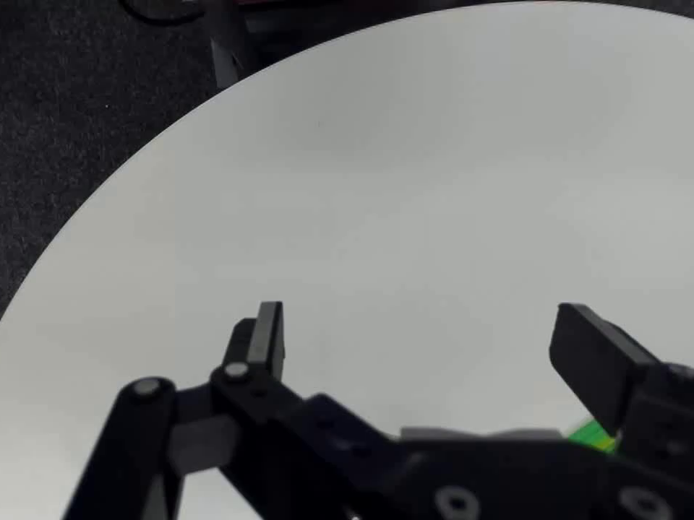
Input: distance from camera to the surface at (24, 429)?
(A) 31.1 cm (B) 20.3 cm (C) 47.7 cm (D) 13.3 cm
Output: C
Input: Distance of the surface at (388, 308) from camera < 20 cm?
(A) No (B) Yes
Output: A
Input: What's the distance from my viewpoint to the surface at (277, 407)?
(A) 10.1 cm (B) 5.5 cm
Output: A
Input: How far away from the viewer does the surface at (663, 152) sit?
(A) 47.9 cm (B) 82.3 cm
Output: A
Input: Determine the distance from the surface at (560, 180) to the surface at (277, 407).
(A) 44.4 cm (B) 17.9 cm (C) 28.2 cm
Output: A
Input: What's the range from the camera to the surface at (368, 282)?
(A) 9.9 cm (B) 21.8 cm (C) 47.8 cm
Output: C
